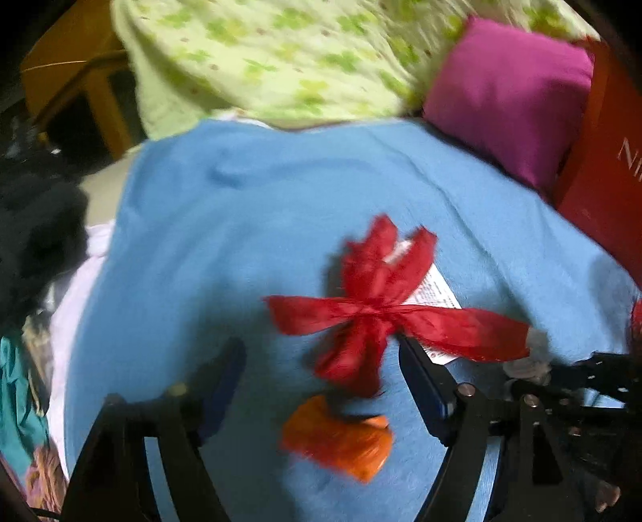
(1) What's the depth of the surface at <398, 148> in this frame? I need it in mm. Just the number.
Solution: 379
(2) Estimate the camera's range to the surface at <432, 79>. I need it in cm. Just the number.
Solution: 50.9
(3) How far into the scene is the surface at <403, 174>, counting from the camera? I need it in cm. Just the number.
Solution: 31.6
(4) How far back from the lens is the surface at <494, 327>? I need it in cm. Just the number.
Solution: 14.1
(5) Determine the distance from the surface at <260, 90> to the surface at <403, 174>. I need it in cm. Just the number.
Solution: 49.0
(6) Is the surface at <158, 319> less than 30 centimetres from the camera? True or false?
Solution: true
